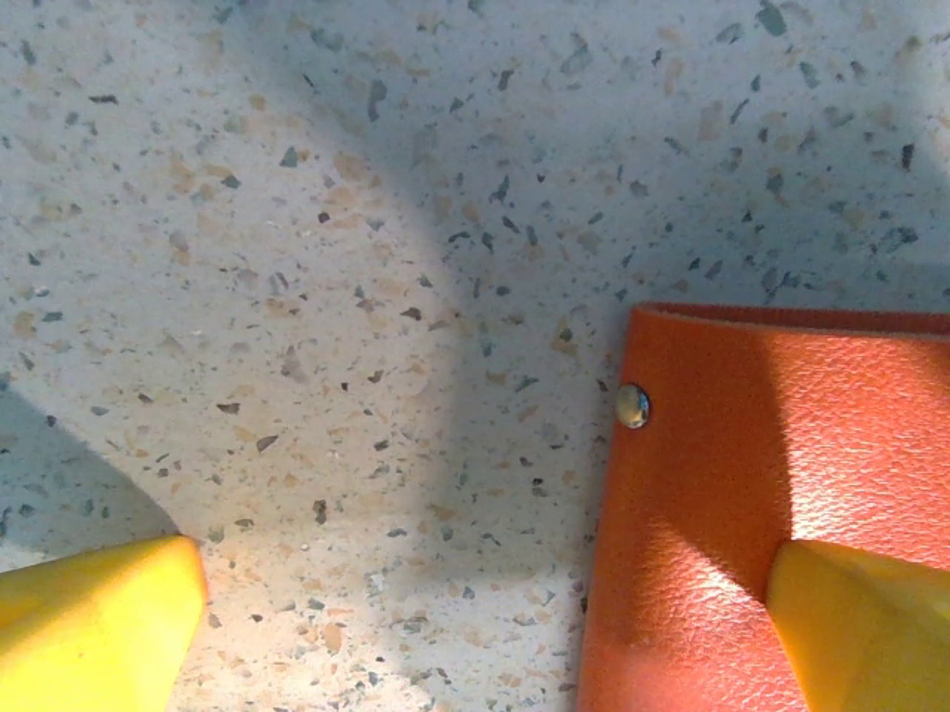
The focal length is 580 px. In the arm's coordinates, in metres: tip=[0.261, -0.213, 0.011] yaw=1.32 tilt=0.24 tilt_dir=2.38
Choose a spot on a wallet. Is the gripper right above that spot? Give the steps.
Wallet: at (796, 423)
Going straight down, the gripper lands at: (480, 552)
Offset right in the picture ≈ 0.043 m
Offset up in the picture ≈ 0.028 m
Picture right, in the arm's axes = (cos(yaw), sin(yaw)) = (cos(1.32), sin(1.32)) = (0.248, 0.969)
Picture up, in the arm's axes = (-sin(yaw), cos(yaw)) = (-0.969, 0.248)
Move = offset right × picture right + offset up × picture up = 0.043 × (0.248, 0.969) + 0.028 × (-0.969, 0.248) = (-0.016, 0.049) m
New position = tip + move = (0.261, -0.213) + (-0.016, 0.049) = (0.245, -0.164) m
Length of the move = √((-0.016)² + 0.049²) = 0.052 m
Lined up (within 0.02 m)? 0.052 ≥ 0.02, so no
